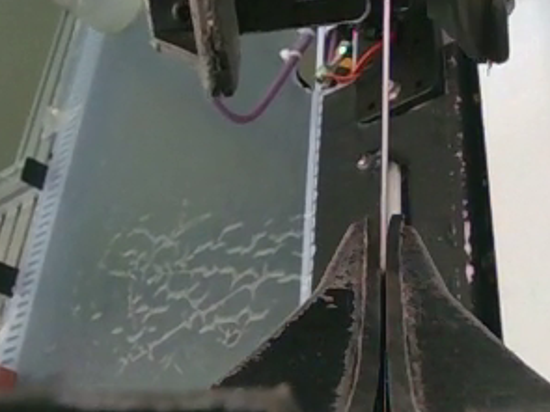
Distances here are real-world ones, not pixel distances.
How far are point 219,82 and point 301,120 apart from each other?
471 mm

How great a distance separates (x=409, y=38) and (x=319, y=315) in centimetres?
49.0

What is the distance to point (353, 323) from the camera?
0.096 meters

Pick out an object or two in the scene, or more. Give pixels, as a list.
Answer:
- credit card (386, 125)

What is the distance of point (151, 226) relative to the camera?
702 millimetres

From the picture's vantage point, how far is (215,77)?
0.154 m

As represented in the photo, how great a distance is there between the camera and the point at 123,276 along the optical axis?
2.284 ft

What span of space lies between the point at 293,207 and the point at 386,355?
49.3cm

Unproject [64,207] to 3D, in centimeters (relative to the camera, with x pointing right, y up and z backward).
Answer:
(-20.3, 0.0, -83.0)

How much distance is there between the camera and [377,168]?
53.4cm

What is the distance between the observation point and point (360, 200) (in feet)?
1.752

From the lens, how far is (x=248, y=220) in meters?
0.612

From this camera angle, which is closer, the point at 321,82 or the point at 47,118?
the point at 321,82

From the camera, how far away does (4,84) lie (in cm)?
176.2

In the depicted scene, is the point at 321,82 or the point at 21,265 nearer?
the point at 321,82

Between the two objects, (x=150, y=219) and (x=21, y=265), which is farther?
(x=21, y=265)

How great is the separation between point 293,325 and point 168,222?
0.597 metres

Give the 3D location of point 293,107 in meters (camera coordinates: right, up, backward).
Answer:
(0.016, 0.078, -0.636)
